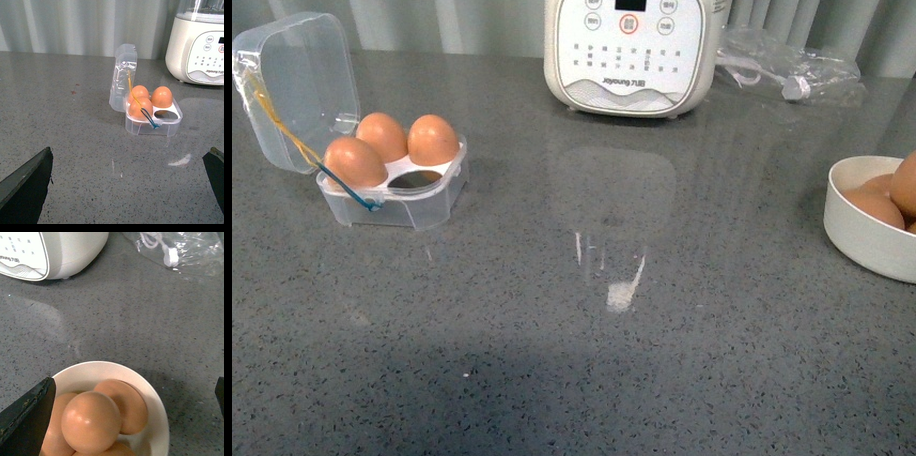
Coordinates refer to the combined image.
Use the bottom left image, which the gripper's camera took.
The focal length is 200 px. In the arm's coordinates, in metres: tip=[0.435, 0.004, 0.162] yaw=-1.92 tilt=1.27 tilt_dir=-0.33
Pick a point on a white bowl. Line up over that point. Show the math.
White bowl: at (105, 368)
Spot straight below the gripper: (128, 442)
Error right in the image ≈ -0.021 m
Error up in the image ≈ 0.057 m
Image right, in the arm's axes = (cos(yaw), sin(yaw)) = (cos(-1.92), sin(-1.92)) = (-0.342, -0.940)
Image up, in the arm's axes = (-sin(yaw), cos(yaw)) = (0.940, -0.342)
Move = error right × image right + error up × image up = -0.021 × (-0.342, -0.940) + 0.057 × (0.940, -0.342) = (0.061, 0.000) m
Goal = tip + move = (0.435, 0.004) + (0.061, 0.000) = (0.496, 0.004) m
Distance to move = √(0.061² + 0.000²) = 0.061 m
Lined up before moving (within 0.02 m)? 0.061 ≥ 0.02, so no
